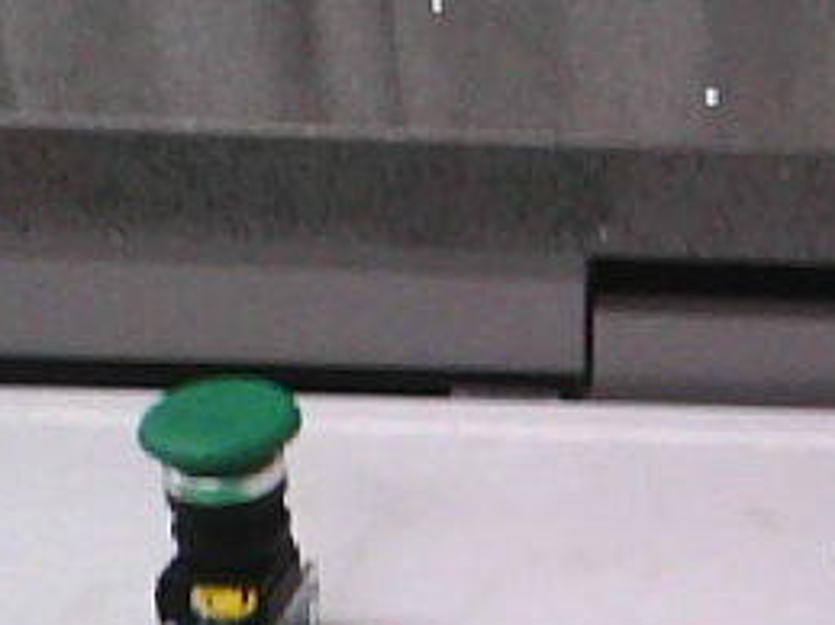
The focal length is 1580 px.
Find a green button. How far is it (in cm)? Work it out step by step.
Location: (220, 426)
Opposite edges: (140, 426), (298, 426)
Size in the image = 298 − 140 = 158 px
Real size ≈ 3.7 cm
Depth = focal length × real size ÷ size in the image = 1580 × 3.7 ÷ 158 = 37.0 cm
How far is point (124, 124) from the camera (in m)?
0.51
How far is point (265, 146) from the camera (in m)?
0.51
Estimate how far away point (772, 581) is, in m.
0.46
